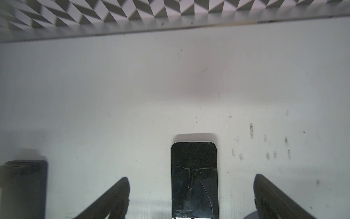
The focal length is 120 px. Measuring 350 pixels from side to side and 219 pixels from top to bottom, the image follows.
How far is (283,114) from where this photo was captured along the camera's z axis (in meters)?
0.187

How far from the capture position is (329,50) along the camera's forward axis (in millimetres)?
191

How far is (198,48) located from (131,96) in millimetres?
137

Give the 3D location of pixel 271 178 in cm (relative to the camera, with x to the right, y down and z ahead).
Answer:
(12.5, 8.7, 18.1)

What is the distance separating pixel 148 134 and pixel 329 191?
0.279 metres

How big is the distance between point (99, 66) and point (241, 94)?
0.248 m

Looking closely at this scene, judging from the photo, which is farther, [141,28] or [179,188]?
[141,28]

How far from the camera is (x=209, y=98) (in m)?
0.196

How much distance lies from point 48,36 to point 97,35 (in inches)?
3.77

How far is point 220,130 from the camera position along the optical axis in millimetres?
191

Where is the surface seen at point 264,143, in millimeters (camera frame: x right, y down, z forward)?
(116, 40, 185)

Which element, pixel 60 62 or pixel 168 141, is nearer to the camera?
pixel 168 141

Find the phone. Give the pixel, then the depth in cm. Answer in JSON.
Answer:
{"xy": [194, 180], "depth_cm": 18.5}

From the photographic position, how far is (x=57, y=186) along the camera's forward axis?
0.663ft

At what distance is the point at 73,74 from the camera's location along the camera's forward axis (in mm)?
217

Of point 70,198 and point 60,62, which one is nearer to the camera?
point 70,198

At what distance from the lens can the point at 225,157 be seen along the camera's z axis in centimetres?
18.8

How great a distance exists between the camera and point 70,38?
22.6 centimetres
